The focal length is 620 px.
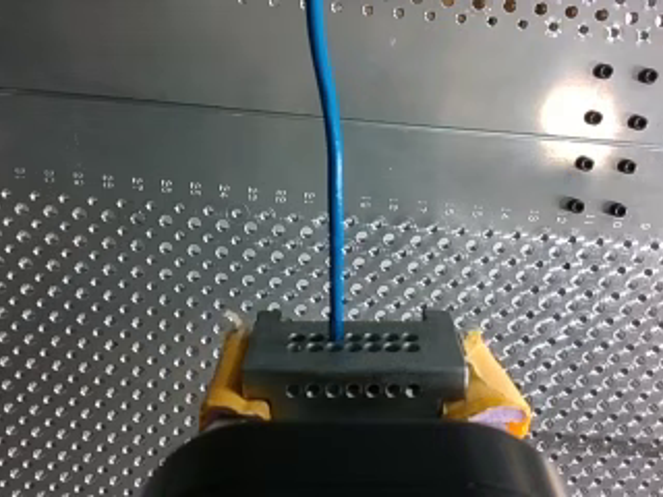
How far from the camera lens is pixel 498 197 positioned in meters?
0.439

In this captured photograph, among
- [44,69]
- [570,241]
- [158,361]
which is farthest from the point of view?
[158,361]

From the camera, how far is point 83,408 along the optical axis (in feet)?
1.602

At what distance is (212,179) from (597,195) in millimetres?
270

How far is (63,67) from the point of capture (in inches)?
16.45

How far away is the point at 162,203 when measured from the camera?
1.452 ft

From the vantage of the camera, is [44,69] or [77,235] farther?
[77,235]

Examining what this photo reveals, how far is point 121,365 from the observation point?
47.8 cm

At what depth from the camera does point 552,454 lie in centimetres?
49.7

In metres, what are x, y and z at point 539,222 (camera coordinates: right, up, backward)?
(0.148, 0.018, -0.443)

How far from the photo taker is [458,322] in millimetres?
468

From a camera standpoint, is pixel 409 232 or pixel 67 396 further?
pixel 67 396

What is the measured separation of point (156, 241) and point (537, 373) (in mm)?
303

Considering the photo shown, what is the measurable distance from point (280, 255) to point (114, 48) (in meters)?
0.175

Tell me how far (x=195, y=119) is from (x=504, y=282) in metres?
0.248

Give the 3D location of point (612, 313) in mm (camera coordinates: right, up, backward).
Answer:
(209, -49, -462)

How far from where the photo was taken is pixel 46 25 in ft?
1.347
